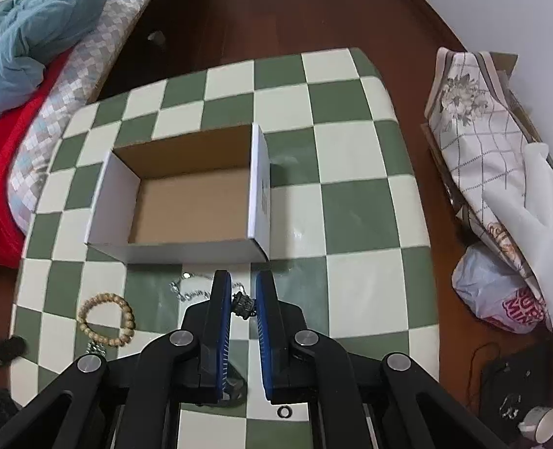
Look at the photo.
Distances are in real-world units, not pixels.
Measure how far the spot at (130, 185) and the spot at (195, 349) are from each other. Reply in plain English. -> Close to 12.9 in.
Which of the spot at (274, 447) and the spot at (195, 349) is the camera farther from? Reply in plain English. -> the spot at (274, 447)
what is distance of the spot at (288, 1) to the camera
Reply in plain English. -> It's about 49.2 in away.
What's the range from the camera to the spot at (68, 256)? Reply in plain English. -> It's roughly 13.7 in from the lens.
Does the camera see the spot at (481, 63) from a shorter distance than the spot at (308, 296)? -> No.
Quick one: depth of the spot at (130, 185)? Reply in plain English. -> 13.6 in from the camera.
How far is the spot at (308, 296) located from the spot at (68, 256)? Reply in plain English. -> Looks like 12.9 in.
